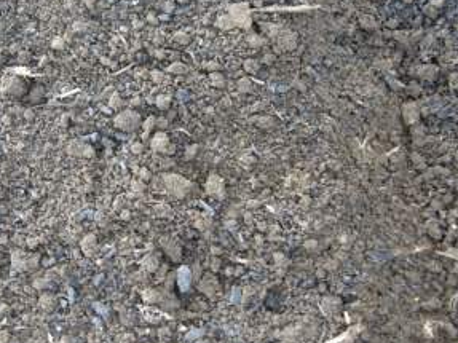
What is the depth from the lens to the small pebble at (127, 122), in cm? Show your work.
Edges: (112, 121), (142, 121)
True size across the view ≈ 2.5 cm
Size in the image = 142 - 112 = 30 px
Focal length ≈ 860 px
Distance = focal length · true size / size in the image = 860 · 2.5 / 30 = 71.7 cm
